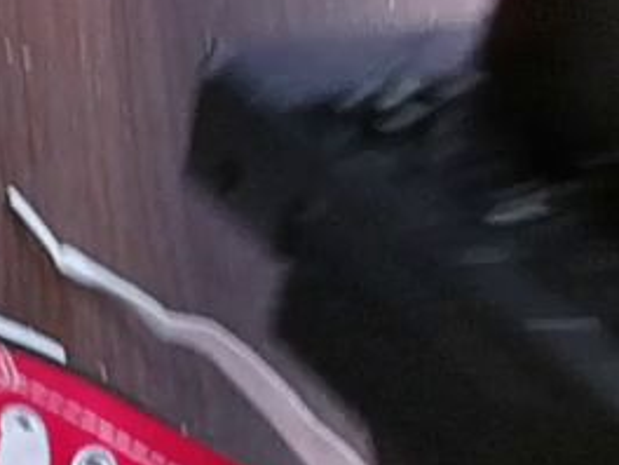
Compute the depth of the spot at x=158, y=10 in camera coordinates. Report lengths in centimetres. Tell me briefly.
About 26.2 centimeters.
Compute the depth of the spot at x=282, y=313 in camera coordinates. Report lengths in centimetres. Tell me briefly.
About 7.2 centimeters.
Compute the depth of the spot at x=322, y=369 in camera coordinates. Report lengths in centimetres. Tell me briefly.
About 6.9 centimeters.
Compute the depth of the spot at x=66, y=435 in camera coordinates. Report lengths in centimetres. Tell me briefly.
About 13.7 centimeters.
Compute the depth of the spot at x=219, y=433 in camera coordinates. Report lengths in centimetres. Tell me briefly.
About 22.3 centimeters.
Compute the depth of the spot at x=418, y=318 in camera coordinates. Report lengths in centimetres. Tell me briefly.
About 6.0 centimeters.
